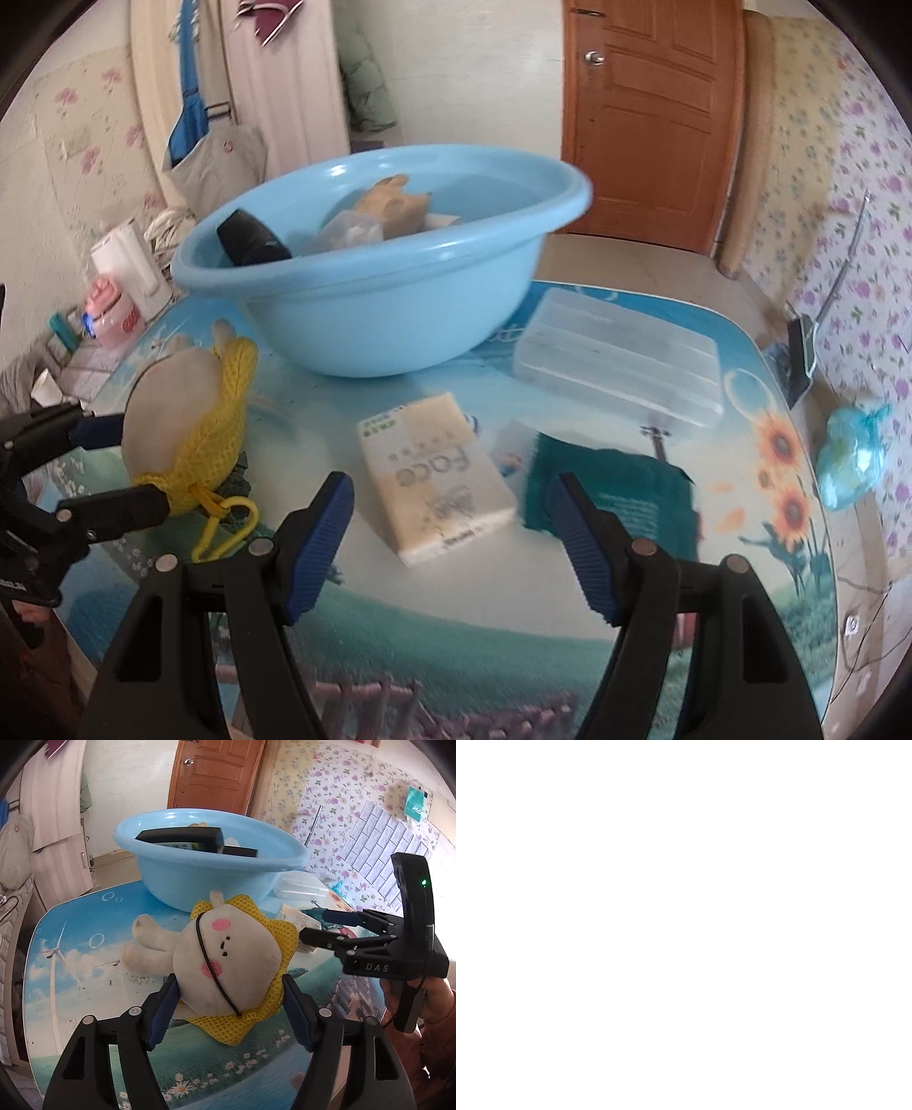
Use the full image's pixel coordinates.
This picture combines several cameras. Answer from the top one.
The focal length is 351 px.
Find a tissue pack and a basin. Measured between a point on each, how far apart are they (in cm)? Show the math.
Tissue pack: pixel (433, 473), depth ≈ 12.7 cm
Basin: pixel (371, 319), depth ≈ 14.2 cm
Offset across the image ≈ 6.6 cm
Depth offset = 14.2 - 12.7 = 1.5 cm
Distance = √(offset across the image² + depth offset²) = √(6.6² + 1.5²) = 6.8 cm
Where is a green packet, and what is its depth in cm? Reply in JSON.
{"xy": [622, 484], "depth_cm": 13.2}
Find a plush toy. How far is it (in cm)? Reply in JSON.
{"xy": [183, 432], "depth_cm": 10.5}
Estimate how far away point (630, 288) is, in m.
1.194
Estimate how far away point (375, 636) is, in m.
0.103
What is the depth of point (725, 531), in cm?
11.6
